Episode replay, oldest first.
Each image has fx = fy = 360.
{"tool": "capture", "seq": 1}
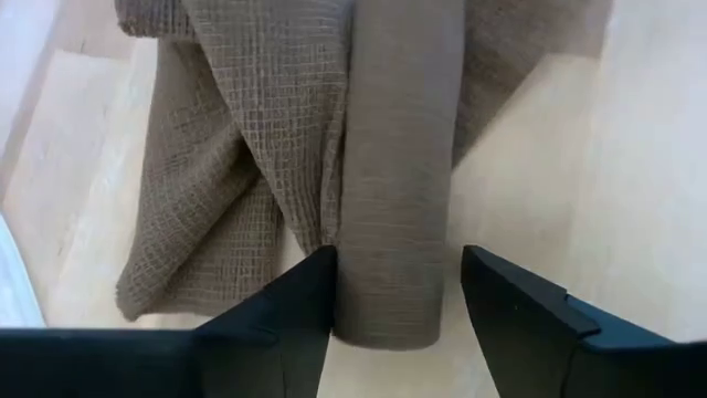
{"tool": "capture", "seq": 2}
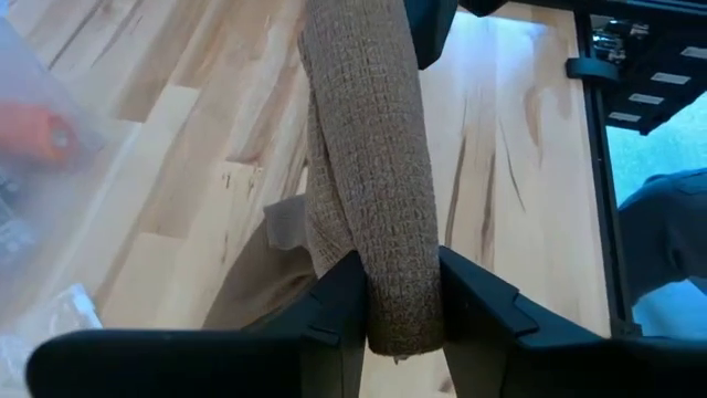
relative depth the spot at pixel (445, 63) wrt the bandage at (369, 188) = 33cm.
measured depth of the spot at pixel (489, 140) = 38cm.
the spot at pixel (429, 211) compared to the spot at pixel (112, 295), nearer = The spot at pixel (429, 211).
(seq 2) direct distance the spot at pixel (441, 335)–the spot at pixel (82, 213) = 36cm.
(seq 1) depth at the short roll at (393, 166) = 10cm.
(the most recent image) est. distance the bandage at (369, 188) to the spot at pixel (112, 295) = 30cm.
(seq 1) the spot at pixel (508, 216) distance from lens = 11cm.
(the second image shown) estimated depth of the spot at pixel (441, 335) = 9cm.
